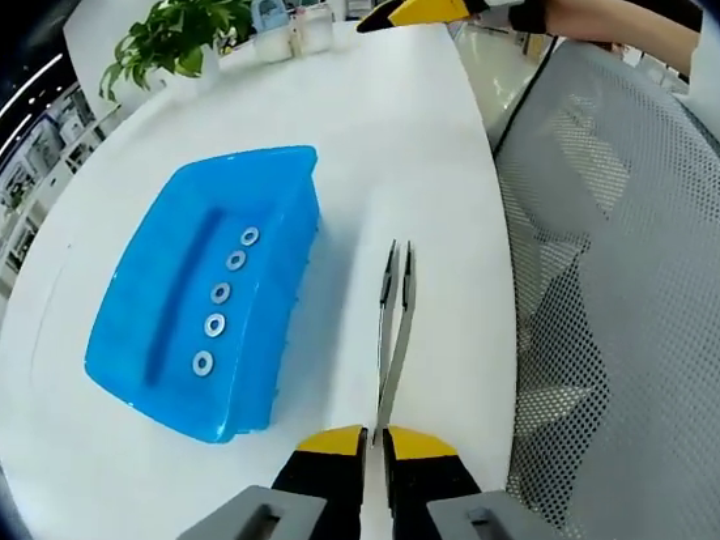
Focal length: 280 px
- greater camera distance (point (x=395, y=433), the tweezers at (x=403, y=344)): The tweezers at (x=403, y=344).
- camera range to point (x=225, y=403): 3.3 inches.
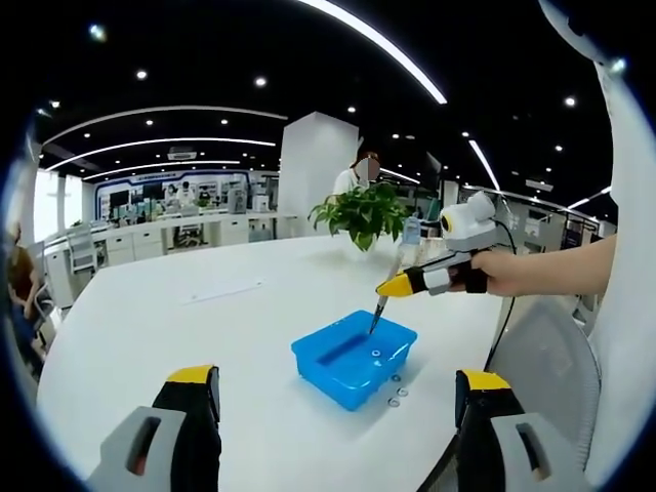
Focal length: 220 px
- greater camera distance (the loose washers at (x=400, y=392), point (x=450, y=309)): Point (x=450, y=309).
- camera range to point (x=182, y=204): 156.9 inches.
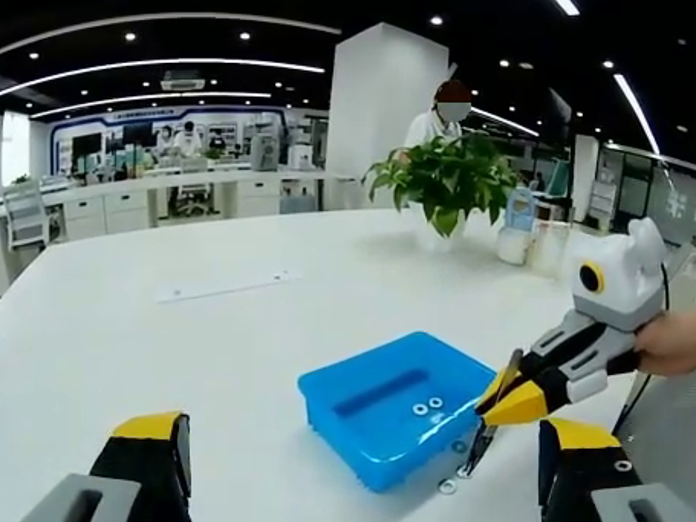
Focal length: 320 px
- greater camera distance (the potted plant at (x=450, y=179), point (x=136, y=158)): Point (x=136, y=158).
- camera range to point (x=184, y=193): 174.0 inches.
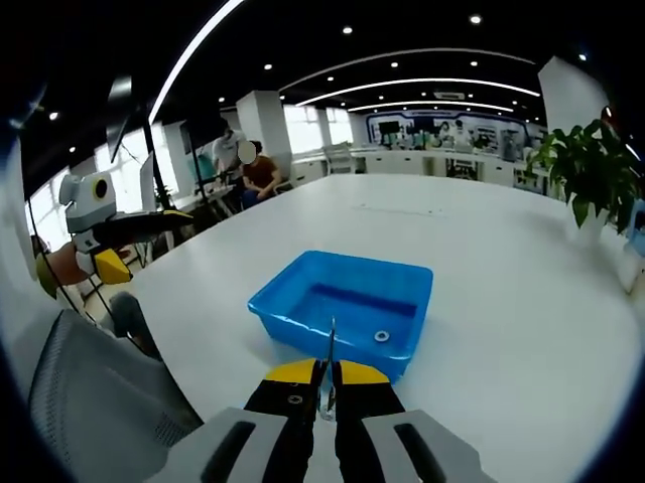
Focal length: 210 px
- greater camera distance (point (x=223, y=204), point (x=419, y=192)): Point (x=223, y=204).
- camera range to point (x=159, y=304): 12.6 inches.
